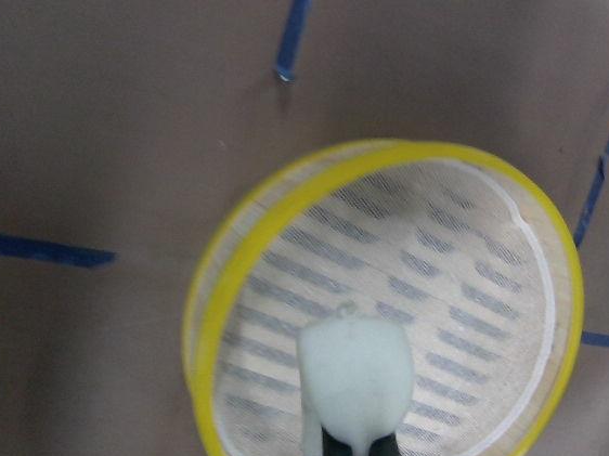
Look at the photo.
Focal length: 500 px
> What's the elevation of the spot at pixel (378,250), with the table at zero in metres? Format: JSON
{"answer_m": 0.028}
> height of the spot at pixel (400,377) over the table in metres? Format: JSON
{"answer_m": 0.144}
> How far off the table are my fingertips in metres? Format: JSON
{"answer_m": 0.138}
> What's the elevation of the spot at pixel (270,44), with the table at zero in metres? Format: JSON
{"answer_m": 0.000}
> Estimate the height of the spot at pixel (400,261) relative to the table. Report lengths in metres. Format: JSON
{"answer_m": 0.029}
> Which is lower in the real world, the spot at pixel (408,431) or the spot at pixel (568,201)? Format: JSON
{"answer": "spot at pixel (568,201)"}
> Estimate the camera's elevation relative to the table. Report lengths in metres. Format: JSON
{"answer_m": 0.266}
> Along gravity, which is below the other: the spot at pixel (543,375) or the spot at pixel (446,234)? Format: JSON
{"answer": "spot at pixel (446,234)"}
